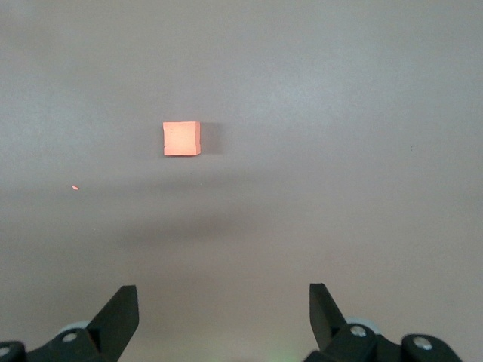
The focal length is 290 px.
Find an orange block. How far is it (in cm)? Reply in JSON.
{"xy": [182, 135], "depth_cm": 53.5}
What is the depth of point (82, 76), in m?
0.579
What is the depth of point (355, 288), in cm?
64.0
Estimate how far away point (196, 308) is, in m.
0.662
